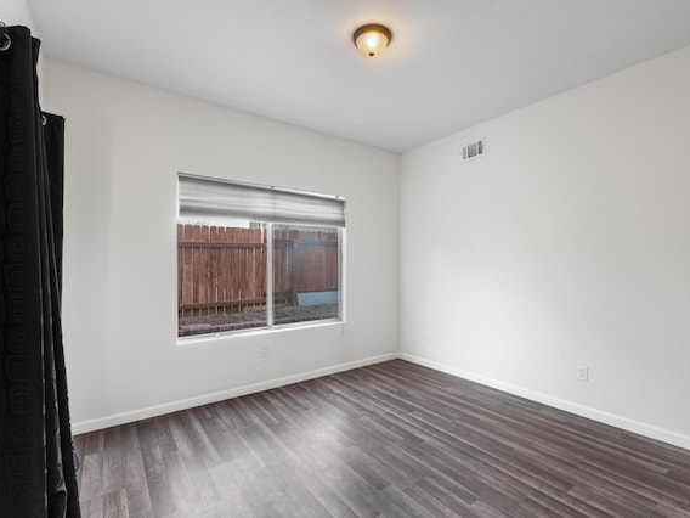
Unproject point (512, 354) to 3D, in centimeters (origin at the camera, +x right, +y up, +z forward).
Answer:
(171, -98, 341)

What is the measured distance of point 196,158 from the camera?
3089mm

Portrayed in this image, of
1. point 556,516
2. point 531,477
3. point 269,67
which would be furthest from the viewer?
point 269,67

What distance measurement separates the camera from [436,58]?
99.4 inches

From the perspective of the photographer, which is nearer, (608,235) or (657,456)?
(657,456)

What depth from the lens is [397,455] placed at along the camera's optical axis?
7.58 ft

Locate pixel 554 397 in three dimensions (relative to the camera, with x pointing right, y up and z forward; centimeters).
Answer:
(193, -127, 308)

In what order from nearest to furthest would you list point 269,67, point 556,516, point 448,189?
point 556,516 < point 269,67 < point 448,189

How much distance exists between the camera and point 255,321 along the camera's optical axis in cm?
358

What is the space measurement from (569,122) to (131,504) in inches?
169

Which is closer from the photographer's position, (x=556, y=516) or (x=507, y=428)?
(x=556, y=516)

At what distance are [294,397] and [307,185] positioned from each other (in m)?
2.26

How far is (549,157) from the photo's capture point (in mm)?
3157

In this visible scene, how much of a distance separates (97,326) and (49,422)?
1.64m

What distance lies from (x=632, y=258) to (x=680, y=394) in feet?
3.38

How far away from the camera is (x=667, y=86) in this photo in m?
2.50

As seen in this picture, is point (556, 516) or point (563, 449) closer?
point (556, 516)

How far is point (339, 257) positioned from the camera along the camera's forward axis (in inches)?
168

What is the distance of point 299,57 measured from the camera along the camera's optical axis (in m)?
2.50

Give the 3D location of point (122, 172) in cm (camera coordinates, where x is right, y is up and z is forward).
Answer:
(-184, 72, 274)

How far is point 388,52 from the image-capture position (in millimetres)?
2449

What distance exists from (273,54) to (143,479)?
2976 millimetres

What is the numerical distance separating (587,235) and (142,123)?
3.96m
